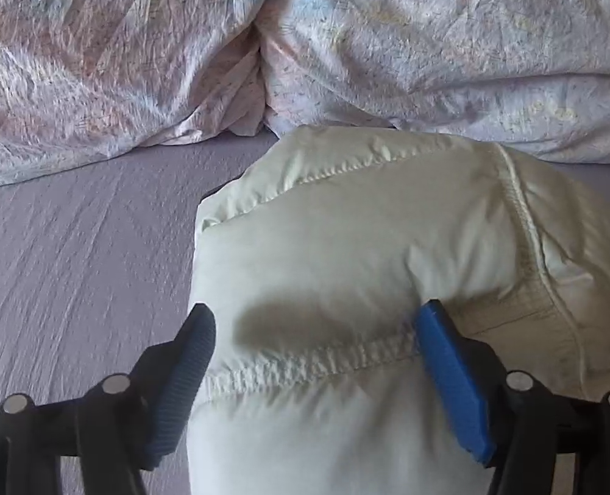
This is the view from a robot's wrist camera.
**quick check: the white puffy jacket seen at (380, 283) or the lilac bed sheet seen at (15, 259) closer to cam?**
white puffy jacket

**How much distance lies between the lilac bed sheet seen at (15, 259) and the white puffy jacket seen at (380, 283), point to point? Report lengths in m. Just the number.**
0.338

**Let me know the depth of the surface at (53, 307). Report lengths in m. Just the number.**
0.259

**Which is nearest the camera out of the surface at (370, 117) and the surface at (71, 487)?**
surface at (71, 487)

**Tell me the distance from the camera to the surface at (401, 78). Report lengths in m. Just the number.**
0.331

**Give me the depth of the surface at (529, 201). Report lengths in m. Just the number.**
0.142

